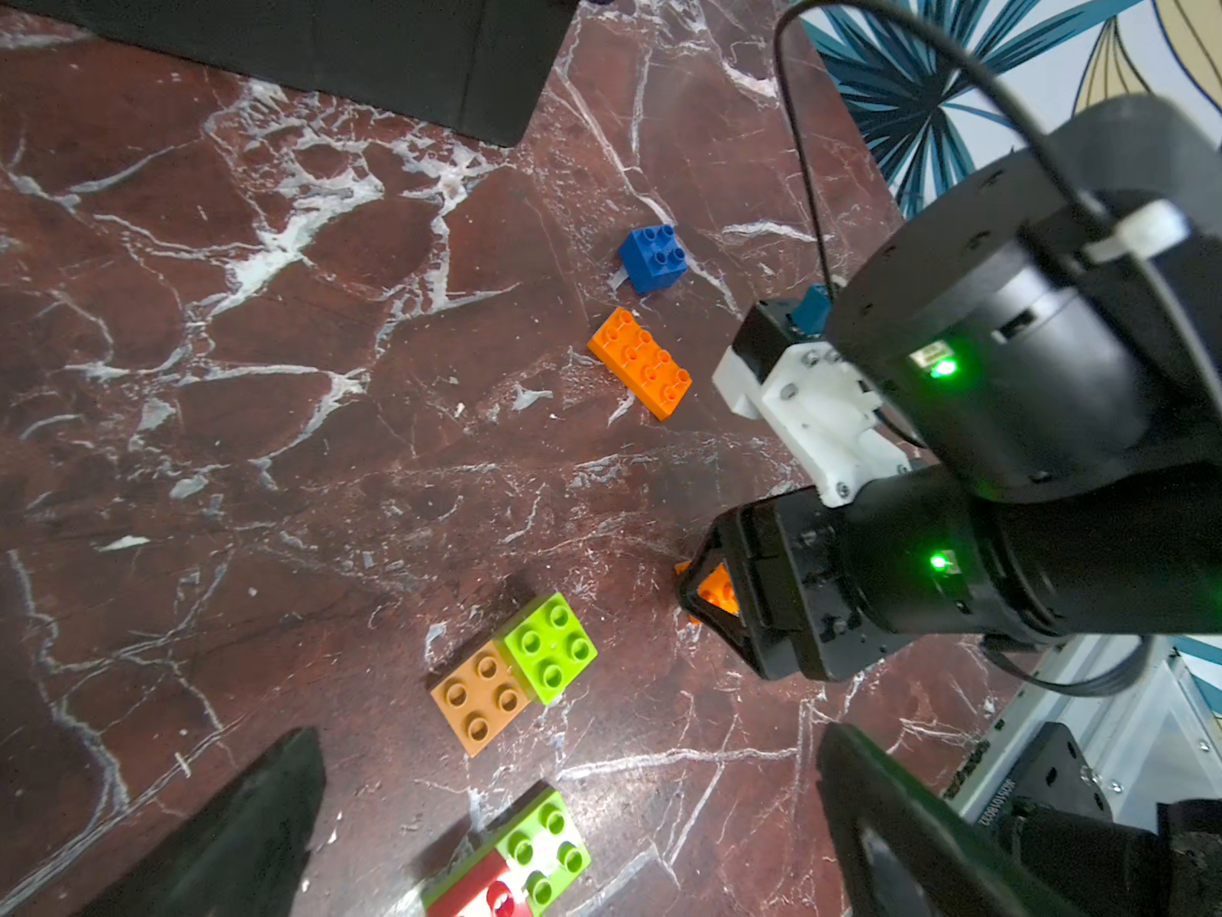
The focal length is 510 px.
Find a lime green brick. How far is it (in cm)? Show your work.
Pixel: (547, 644)
Edge pixels: (515, 669), (581, 626)
Size in pixels = √((581 - 515)² + (669 - 626)²) = 79 px
Physical size ≈ 3.3 cm
Depth = focal length × physical size / size in pixels = 510 × 3.3 / 79 = 21.3 cm
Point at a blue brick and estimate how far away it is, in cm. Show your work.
Pixel: (654, 259)
Edge pixels: (625, 268), (679, 247)
Size in pixels = √((679 - 625)² + (268 - 247)²) = 58 px
Physical size ≈ 3.6 cm
Depth = focal length × physical size / size in pixels = 510 × 3.6 / 58 = 31.7 cm
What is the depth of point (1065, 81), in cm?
43.1
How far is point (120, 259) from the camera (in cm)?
22.2
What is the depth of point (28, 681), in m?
0.175
